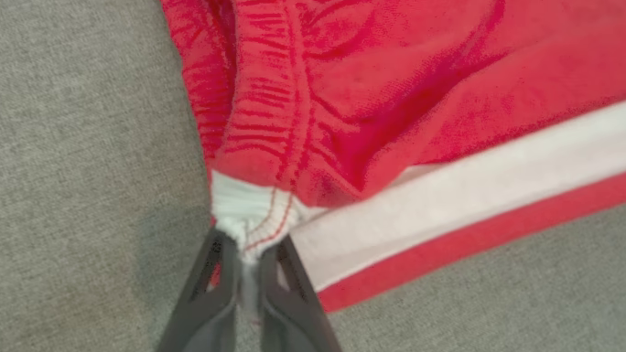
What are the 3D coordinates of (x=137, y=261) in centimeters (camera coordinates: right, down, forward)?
(-6.2, 3.0, 14.9)

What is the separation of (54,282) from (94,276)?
0.044 ft

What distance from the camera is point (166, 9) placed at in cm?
17.0

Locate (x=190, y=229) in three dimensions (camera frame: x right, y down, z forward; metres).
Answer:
(-0.045, 0.020, 0.158)

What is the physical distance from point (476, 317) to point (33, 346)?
17.4cm

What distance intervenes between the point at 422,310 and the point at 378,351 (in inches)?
1.01

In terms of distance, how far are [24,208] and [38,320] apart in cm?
3.9

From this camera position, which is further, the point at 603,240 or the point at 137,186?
the point at 603,240

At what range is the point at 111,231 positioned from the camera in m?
0.15

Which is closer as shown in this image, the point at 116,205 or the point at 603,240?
the point at 116,205

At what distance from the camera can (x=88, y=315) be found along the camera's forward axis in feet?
0.46

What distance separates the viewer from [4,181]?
0.14m

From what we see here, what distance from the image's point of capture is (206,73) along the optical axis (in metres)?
0.16

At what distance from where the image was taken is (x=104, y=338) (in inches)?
5.49

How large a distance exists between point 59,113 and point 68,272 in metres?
0.06

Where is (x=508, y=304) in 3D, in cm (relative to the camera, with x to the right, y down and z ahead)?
(8.4, 5.6, 20.4)

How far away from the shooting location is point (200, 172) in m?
0.16

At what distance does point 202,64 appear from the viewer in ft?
0.54

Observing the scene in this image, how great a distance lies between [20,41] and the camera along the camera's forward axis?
15.0 centimetres

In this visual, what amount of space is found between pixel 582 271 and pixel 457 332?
0.244 ft
